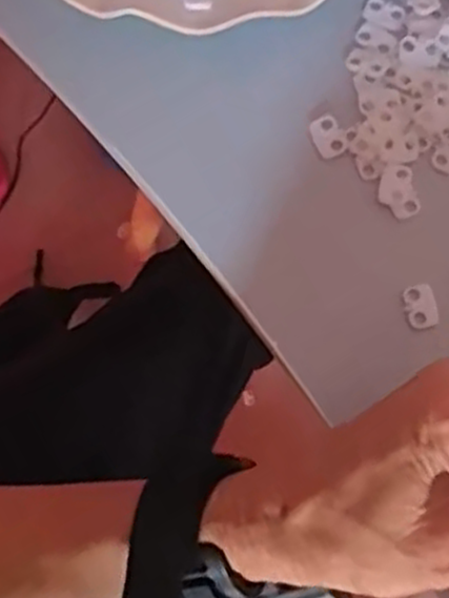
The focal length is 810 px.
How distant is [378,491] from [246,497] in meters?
0.052

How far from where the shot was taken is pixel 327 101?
0.343 meters

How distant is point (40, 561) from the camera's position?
0.295m

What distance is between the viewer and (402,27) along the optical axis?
35.1 centimetres

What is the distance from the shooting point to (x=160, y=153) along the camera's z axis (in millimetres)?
355

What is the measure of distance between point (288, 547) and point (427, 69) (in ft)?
0.685

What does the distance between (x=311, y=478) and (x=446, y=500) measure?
0.146 feet

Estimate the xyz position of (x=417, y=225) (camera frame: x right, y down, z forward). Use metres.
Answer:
(0.081, -0.031, 0.331)

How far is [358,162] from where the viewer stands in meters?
0.339

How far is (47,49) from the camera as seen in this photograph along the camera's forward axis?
37.8 cm

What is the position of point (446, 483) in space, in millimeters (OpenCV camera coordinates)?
(69, 58, 247)

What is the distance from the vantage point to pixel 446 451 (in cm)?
24.3

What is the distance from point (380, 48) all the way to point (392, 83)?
0.019 meters

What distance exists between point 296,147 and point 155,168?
0.205 feet

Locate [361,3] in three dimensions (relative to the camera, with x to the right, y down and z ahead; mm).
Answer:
(61, -133, 354)

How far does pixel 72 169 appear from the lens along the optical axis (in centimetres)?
111.7

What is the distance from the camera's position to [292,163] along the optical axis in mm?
342
